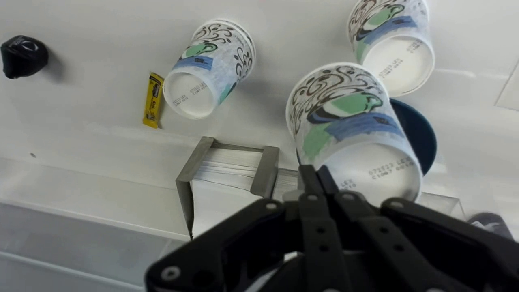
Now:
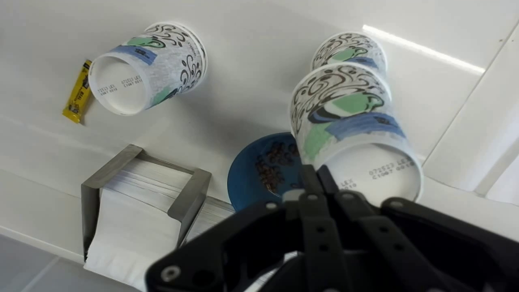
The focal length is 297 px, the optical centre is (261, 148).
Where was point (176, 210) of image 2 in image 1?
[257, 187]
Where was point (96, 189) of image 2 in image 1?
[187, 182]
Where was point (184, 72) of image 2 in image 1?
[238, 65]
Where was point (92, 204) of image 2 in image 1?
[186, 194]
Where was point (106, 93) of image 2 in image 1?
[180, 103]
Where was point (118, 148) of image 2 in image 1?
[193, 142]
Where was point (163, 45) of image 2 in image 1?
[215, 47]
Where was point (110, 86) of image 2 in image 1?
[182, 96]
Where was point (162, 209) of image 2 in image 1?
[244, 188]
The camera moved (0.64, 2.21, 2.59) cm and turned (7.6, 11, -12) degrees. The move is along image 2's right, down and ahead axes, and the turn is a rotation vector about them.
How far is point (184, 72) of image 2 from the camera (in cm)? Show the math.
In image 1: (238, 65)
Lens distortion: small
Without the rotation = (238, 65) rotated by (-7.6, -11, 12) degrees = (195, 95)
Disparity in y = 95 − 72 = 23 px
Pixels from centre = 95 − 148 = -53 px
Depth = (focal length × move down − pixels from centre × move ahead) / disparity = (297 × 2.21 − (-53) × 2.59) / 23 = (656.37 − (-137.27)) / 23 = 793.64 / 23 = 34.5 cm
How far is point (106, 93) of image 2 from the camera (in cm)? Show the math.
In image 1: (180, 103)
Lens distortion: small
Without the rotation = (180, 103) rotated by (-7.6, -11, 12) degrees = (125, 118)
Disparity in y = 118 − 93 = 25 px
Pixels from centre = 118 − 148 = -30 px
Depth = (focal length × move down − pixels from centre × move ahead) / disparity = (297 × 2.21 − (-30) × 2.59) / 25 = (656.37 − (-77.7)) / 25 = 734.07 / 25 = 29.4 cm
